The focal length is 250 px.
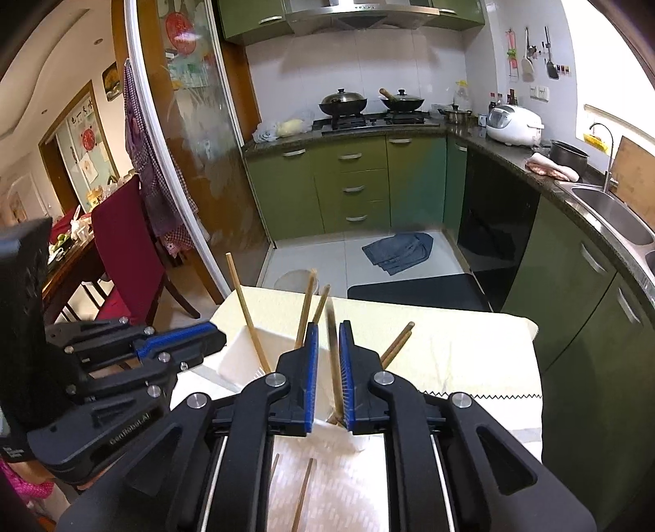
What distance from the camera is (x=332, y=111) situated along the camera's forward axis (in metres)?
1.401

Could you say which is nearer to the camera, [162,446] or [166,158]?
[162,446]

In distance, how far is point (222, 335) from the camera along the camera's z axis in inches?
6.13

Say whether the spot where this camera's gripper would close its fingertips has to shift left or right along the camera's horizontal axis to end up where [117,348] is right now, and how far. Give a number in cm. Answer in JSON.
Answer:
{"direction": "left", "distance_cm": 13.5}

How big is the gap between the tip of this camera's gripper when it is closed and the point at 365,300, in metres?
1.295

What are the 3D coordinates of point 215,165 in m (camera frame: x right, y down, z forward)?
(-0.562, -0.541, 1.129)

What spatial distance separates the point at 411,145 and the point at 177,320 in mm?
1882

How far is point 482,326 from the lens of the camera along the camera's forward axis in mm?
353

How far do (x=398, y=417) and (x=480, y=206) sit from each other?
1.315 m

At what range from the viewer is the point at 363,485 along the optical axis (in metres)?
0.216

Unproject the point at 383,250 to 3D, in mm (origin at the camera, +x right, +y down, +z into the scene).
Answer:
(400, -138, 1691)

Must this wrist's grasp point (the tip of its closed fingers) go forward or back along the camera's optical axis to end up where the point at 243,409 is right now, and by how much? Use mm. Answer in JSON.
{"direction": "back", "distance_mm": 63}

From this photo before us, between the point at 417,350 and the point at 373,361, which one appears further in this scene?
the point at 417,350

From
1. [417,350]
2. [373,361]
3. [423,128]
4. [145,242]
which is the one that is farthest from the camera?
[423,128]

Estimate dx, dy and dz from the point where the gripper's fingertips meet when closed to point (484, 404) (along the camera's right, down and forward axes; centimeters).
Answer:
(21.6, 14.6, 12.9)

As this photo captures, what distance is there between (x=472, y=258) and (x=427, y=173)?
60.9cm

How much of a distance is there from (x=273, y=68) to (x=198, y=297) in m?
1.827

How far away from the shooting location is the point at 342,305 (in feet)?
1.472

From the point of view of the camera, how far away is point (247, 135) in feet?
4.926

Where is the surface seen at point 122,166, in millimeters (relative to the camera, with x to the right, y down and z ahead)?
(-2179, -1117, 1884)

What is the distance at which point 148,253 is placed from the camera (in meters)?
1.050

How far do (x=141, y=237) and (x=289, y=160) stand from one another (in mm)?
965

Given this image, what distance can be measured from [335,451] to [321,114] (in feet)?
6.556

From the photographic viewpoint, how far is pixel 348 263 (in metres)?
1.661

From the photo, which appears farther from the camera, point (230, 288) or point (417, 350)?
point (230, 288)

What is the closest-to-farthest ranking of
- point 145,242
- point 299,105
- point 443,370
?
point 443,370 → point 145,242 → point 299,105

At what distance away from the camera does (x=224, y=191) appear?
122.6 cm
